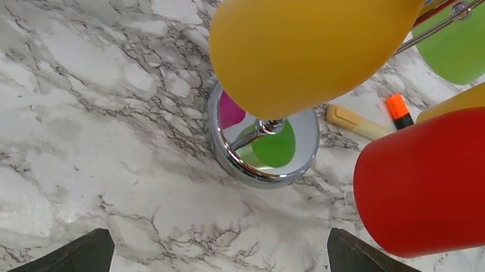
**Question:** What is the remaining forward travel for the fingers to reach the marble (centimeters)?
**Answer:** 23.0

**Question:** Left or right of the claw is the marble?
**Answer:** left

